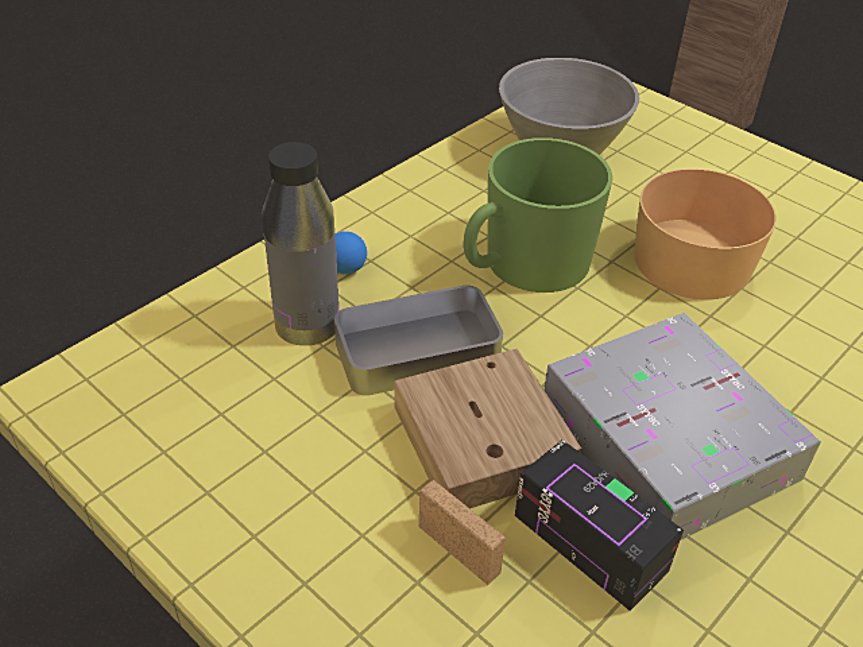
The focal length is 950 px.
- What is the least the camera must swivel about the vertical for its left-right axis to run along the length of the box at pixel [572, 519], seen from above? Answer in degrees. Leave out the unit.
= 46
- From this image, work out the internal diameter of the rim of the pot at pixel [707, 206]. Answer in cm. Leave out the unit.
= 9.9
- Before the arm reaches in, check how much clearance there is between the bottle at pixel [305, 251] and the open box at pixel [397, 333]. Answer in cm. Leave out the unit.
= 0.5
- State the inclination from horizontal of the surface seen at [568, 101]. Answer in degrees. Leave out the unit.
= 62
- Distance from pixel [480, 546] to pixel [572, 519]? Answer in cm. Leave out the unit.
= 5.3
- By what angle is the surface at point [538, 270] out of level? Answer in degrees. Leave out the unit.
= 86
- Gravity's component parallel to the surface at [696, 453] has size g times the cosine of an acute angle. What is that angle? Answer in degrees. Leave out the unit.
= 90
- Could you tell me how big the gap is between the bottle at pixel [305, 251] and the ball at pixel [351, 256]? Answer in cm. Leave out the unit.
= 2.7
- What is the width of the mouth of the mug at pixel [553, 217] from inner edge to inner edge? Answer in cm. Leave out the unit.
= 8.5
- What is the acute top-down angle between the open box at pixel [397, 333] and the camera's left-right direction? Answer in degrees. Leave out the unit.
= 18
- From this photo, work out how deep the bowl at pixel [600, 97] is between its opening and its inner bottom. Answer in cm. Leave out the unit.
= 6.0
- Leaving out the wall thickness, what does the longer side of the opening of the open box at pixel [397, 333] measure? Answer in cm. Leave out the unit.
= 10.4
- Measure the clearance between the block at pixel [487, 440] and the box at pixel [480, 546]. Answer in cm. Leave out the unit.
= 0.7
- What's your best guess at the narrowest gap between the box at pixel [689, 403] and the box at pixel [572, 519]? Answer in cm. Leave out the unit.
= 0.9
